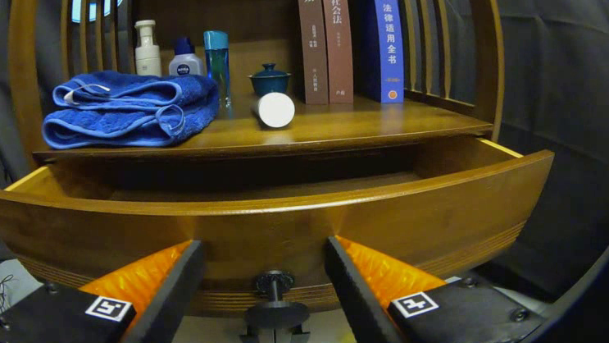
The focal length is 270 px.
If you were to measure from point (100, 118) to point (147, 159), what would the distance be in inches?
2.97

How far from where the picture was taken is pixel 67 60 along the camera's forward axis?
0.766 feet

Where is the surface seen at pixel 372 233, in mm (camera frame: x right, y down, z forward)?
(43, 45, 162)

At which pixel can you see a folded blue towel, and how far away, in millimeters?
(129, 109), 212 millimeters

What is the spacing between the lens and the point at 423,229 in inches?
6.74

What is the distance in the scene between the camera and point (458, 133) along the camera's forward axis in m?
0.266

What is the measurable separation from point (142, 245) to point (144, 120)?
136mm

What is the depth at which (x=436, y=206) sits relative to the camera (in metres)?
0.164

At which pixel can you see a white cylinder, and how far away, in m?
(274, 109), 0.279 m

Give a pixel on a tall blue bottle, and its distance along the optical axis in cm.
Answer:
[216, 63], 39.5 cm

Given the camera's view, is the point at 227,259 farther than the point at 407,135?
No

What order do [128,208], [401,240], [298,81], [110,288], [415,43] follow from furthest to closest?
[298,81]
[415,43]
[401,240]
[128,208]
[110,288]

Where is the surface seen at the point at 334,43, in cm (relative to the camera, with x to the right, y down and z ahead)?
(5.4, -22.3, 37.2)

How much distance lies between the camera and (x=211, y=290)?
6.41 inches

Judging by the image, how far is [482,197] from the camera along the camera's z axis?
6.85 inches

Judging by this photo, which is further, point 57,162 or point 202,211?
point 57,162

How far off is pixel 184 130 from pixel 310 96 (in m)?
0.240

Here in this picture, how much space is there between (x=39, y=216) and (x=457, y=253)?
1.087ft

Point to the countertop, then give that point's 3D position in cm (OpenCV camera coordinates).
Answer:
[354,128], at (5.3, -5.0, 27.5)

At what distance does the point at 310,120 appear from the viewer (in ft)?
1.026

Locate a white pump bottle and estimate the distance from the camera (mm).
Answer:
[148,48], 358 mm

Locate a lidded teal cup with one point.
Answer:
(269, 77)

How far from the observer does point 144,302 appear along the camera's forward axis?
0.257 ft
